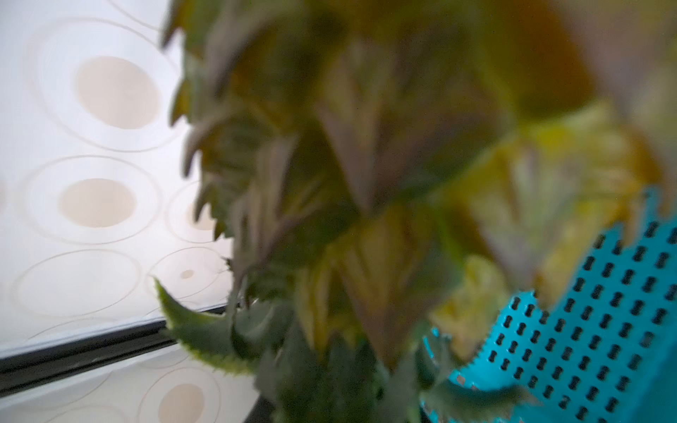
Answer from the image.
**What depth would a depth sensor at the camera report for point (614, 250)? I need it in m. Round it.**
0.16

**Between point (66, 168) and point (180, 291), how far is it? I need it in m. Round it.**
0.23

**Looking at this photo, what's the depth of point (180, 291)? I need it in m. Round it.**
0.38

**Length of the straight line joining point (506, 340) and point (145, 239)? I need it in m. Round it.**
0.40

